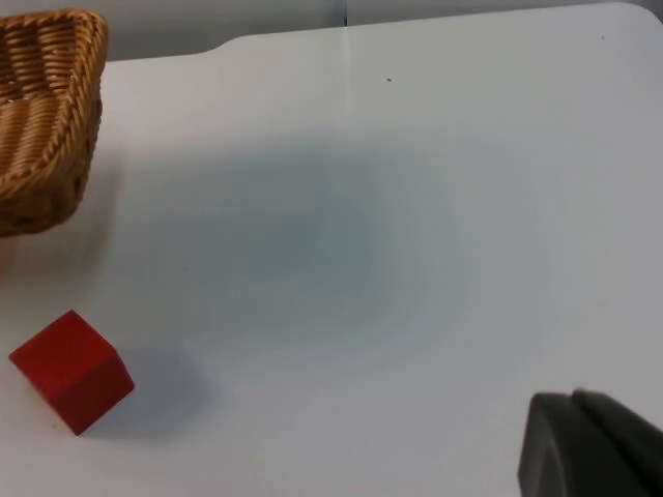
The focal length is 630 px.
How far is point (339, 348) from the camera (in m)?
0.455
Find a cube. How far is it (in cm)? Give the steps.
Location: (69, 370)
Edges: (42, 331), (110, 409)
Size in the image = √((110 − 42)² + (409 − 331)²) = 103 px
True size ≈ 6.8 cm
Distance = focal length × true size ÷ size in the image = 630 × 6.8 ÷ 103 = 41.6 cm
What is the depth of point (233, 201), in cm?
56.2
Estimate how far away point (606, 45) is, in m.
0.696
